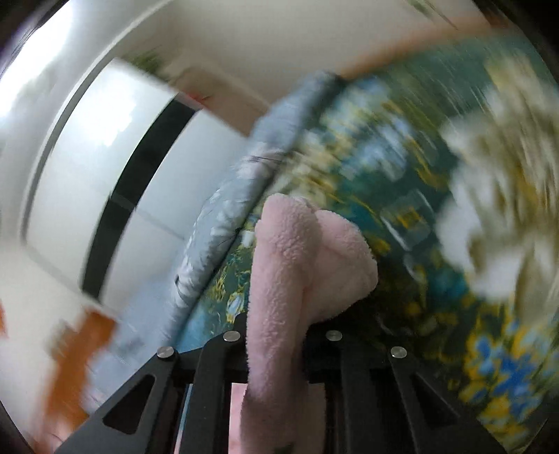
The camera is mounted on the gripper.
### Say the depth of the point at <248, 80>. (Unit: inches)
94.2 inches

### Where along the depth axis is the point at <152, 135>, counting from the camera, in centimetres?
140.6 centimetres

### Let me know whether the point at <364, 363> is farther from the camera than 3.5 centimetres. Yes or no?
Yes

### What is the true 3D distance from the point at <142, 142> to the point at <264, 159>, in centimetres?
150.9 centimetres

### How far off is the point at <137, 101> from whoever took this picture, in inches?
49.1 inches

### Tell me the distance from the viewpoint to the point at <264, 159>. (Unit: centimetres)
54.4 centimetres

